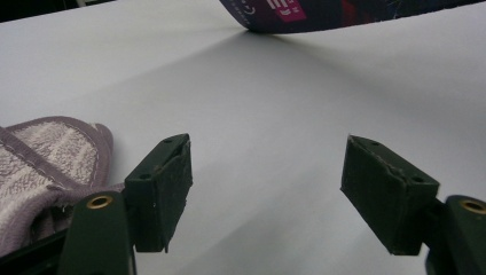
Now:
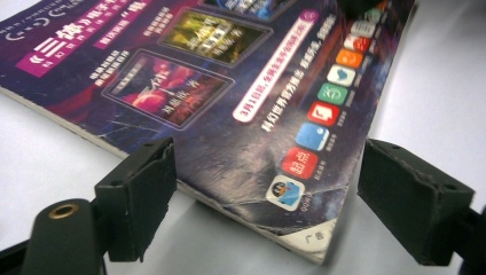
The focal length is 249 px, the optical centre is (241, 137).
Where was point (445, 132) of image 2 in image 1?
out of view
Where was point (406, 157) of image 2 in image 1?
on the gripper
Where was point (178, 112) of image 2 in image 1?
moved
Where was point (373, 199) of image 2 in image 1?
on the gripper
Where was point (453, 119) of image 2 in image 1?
out of view
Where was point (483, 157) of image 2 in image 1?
out of view
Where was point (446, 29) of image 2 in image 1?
out of view
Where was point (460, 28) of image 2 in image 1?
out of view
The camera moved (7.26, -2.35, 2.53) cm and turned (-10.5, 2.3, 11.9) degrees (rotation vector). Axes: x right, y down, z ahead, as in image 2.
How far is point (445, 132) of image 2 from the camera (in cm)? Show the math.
Match in image 1: out of view, so can't triangulate
Depth ~ 15.2 cm
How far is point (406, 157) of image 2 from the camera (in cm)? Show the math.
Match in image 1: it moves with the camera, so can't triangulate
Depth ~ 8.0 cm
